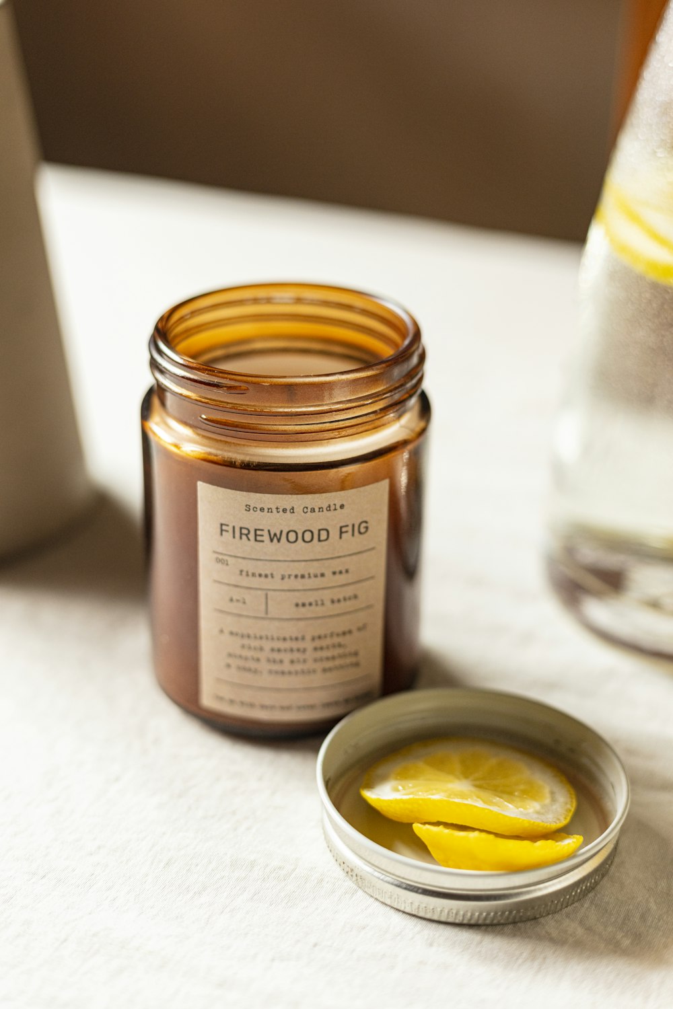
Measure longest side of the lemon slice seen at (471, 787).
(A) 5.0 centimetres
(B) 2.8 centimetres
(C) 8.7 centimetres
A
What would you say the width of the amber glass jar seen at (285, 504) is?
(A) 3.6 centimetres
(B) 6.7 centimetres
B
Need depth of the amber glass jar seen at (285, 504) from the camera.
(A) 22.9 centimetres
(B) 41.7 centimetres
(C) 12.5 centimetres
B
Does a 3 centimetres opening suffice to grasp the silver metal lid across its width?
(A) Yes
(B) No
B
